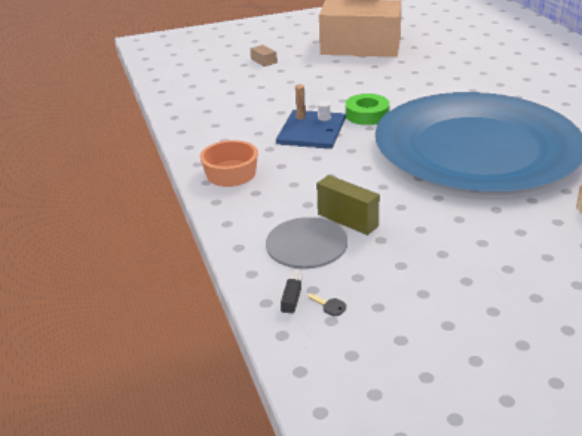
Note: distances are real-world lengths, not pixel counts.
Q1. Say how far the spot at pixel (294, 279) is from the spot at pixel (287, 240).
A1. ~0.077 m

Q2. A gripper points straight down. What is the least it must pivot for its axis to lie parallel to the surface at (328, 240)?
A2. ~90°

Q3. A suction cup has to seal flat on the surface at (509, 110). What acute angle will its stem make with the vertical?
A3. ~12°

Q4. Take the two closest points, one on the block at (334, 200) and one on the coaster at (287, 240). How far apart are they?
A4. ~0.006 m

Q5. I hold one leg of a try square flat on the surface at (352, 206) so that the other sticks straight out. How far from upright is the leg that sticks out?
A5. ~89°

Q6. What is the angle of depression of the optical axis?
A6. ~34°

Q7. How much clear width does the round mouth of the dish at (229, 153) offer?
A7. ~0.061 m

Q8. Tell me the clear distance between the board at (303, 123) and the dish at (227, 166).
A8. ~0.055 m

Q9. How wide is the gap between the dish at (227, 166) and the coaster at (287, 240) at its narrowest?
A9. ~0.099 m

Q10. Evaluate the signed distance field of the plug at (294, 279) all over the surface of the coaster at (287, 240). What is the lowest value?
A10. ~0.017 m

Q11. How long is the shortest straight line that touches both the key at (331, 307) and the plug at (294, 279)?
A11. ~0.007 m

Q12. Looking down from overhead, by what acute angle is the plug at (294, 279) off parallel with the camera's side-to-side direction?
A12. ~79°

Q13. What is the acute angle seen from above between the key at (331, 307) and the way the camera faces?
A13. ~48°

